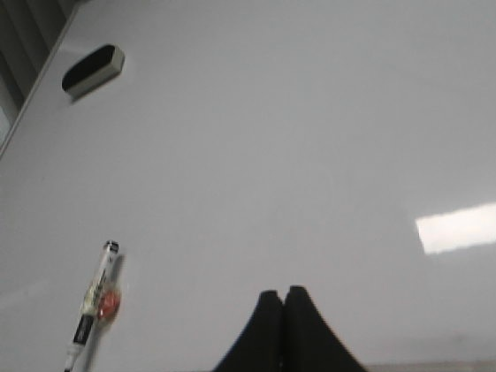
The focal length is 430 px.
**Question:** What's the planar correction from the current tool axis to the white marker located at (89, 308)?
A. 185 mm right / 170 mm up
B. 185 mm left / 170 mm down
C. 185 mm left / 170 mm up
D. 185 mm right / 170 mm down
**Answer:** B

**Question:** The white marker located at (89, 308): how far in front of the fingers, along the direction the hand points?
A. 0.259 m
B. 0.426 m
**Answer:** A

